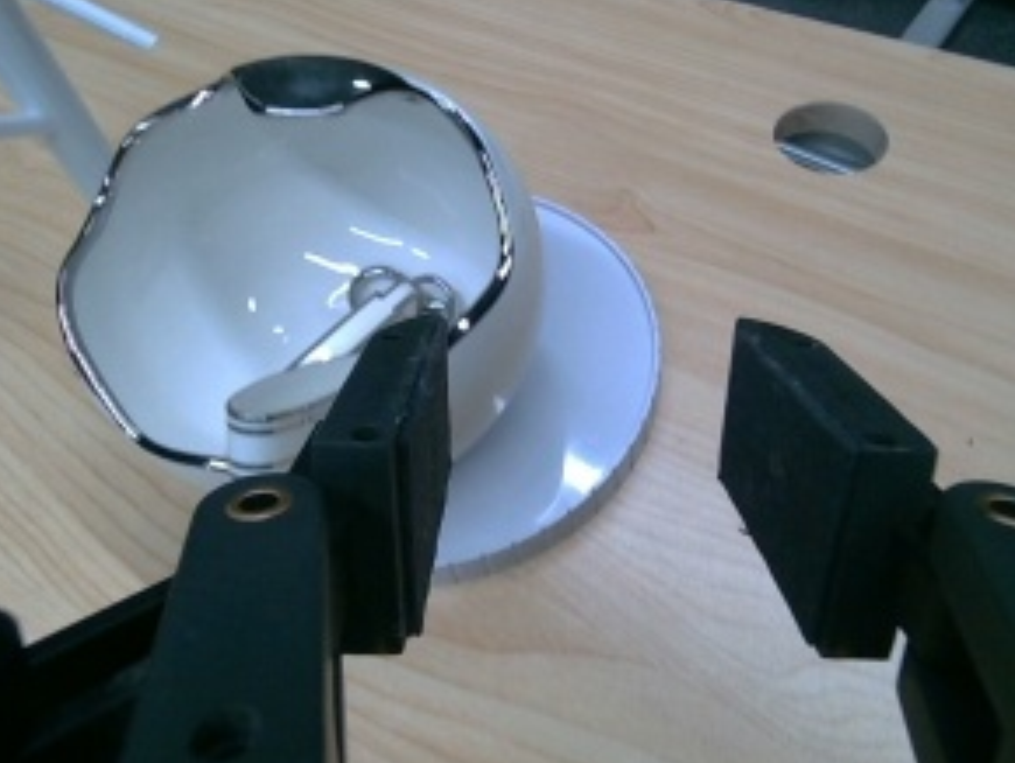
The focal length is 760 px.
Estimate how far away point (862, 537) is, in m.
0.08
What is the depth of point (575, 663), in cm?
22.6
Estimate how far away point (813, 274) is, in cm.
30.3
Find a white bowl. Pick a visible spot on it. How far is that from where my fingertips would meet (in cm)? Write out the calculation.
Where the fingertips would meet: pixel (587, 397), depth ≈ 11.2 cm
White bowl: pixel (313, 204), depth ≈ 26.3 cm
Ahead = object depth - fingertip depth = 26.3 - 11.2 = 15.1 cm
Right of the fingertips ≈ -8.3 cm
Down from the fingertips ≈ -5.8 cm
Total distance = sqrt(ahead^2 + right^2 + down^2) = sqrt(15.1^2 + (-8.3)^2 + (-5.8)^2) = 18.2 cm
